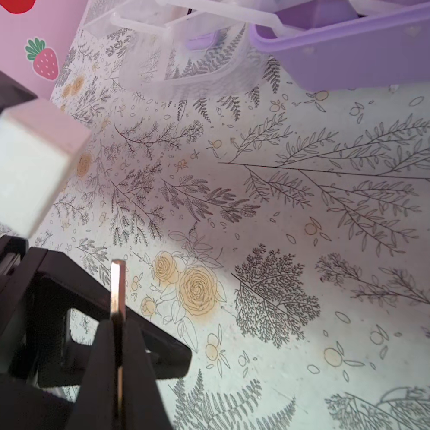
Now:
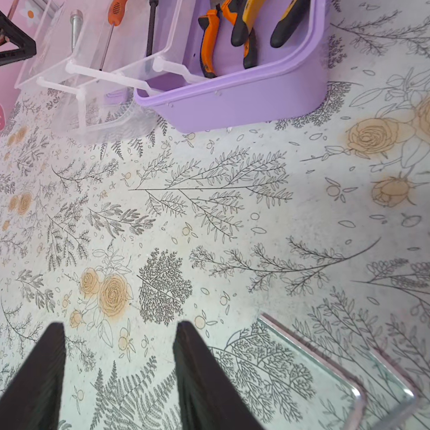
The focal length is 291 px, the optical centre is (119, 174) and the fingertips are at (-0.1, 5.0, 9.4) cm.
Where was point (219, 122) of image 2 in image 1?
[382, 77]
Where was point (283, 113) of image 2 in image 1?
out of view
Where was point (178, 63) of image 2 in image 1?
out of view
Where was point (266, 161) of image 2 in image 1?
out of view
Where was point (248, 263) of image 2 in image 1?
[426, 294]
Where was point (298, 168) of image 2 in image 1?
out of view
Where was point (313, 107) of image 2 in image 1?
out of view
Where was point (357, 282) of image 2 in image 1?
out of view
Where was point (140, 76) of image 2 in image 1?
[264, 7]
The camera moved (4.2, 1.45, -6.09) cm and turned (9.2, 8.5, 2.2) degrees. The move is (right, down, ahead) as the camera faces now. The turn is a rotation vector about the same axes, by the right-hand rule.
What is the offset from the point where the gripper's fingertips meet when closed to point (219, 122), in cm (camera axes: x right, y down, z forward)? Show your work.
In image 1: (382, 77)
Lens distortion: small
Corrected for the turn = (382, 77) rotated by (-9.2, -8.5, -2.2) degrees = (302, 126)
Parallax in x = 302 − 219 = 83 px
Pixels from centre = 302 − 119 = 183 px
Depth = (focal length × move right − pixels from centre × move ahead) ÷ parallax = (291 × 4.2 − 183 × (-6.09)) ÷ 83 = (1222.2 − (-1114.47)) ÷ 83 = 2336.67 ÷ 83 = 28.2 cm
Right of the camera ≈ 9.6 cm
Down from the camera ≈ -4.6 cm
From the fingertips = (right, down, depth) − fingertips = (9.6, -4.6, 28.2) − (-0.1, 5.0, 9.4) = (9.7, -9.6, 18.8) cm
Would the fingertips close on that exact spot? no
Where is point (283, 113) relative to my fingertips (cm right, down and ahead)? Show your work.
In image 1: out of view, so can't triangulate
Estimated depth ≈ 23.9 cm
Right of the camera ≈ 13.5 cm
Down from the camera ≈ -4.7 cm
From the fingertips = (right, down, depth) − fingertips = (13.5, -4.7, 23.9) − (-0.1, 5.0, 9.4) = (13.6, -9.7, 14.5) cm
Would the fingertips close on that exact spot? no
